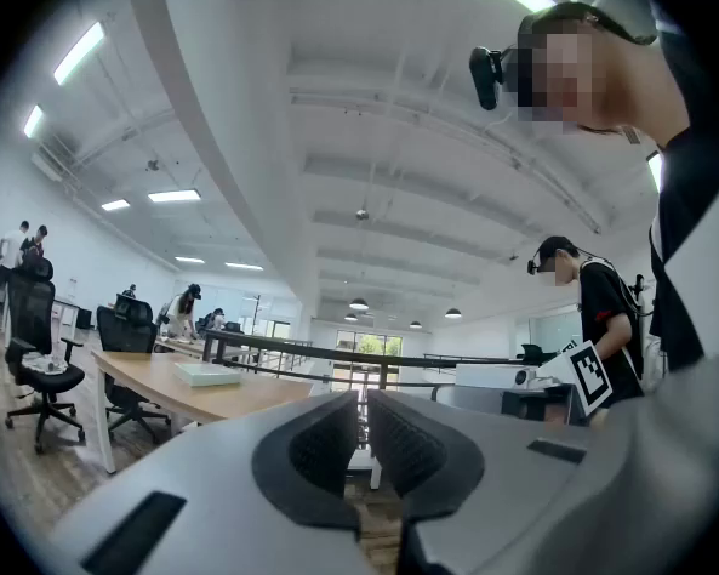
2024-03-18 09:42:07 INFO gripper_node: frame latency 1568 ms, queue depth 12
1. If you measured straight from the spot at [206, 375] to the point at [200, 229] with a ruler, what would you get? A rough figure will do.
About 6.1 metres.
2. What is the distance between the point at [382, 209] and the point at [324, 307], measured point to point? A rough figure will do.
About 4.5 metres.
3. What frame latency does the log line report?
1568 ms
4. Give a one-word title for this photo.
Workspace
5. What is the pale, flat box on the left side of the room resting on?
It is resting on a wooden-topped table.
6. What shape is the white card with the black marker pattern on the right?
Roughly square
